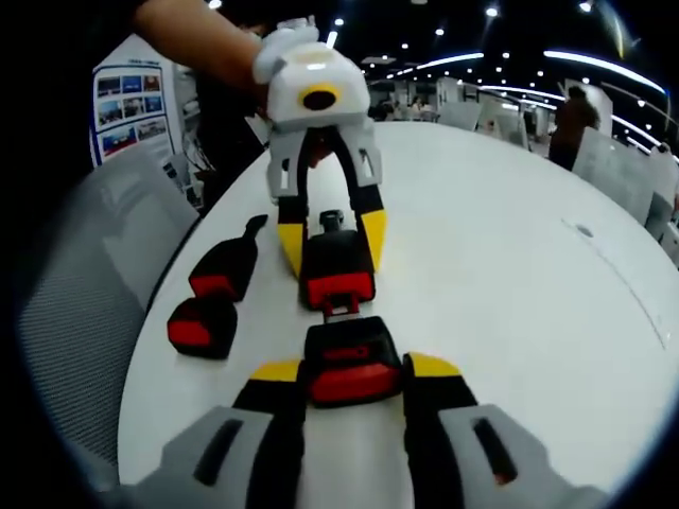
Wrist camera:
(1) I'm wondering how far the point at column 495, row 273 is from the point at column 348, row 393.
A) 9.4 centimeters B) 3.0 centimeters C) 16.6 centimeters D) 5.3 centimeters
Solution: C
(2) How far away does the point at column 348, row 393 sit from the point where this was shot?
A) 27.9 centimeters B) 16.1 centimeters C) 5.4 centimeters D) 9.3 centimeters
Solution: D
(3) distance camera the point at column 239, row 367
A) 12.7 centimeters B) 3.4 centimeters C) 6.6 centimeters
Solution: A
